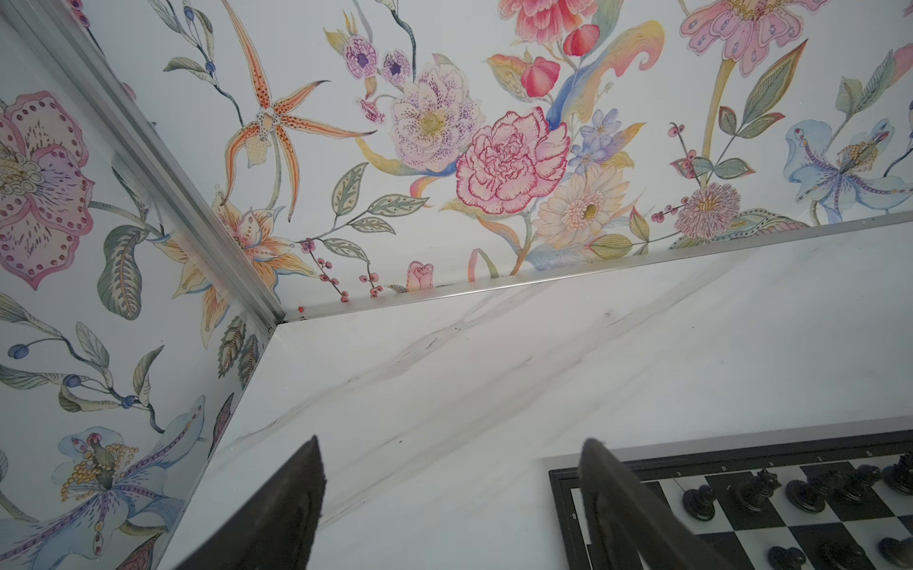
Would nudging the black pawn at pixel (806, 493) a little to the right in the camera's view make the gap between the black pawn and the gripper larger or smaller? Larger.
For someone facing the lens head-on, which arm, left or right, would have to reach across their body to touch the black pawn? Right.
